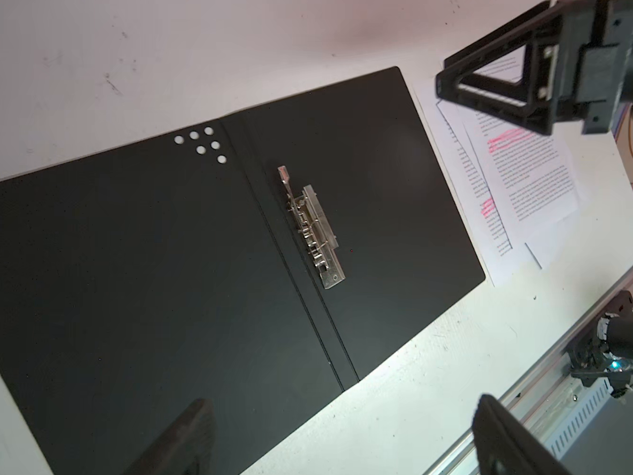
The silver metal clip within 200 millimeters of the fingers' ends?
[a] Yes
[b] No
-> b
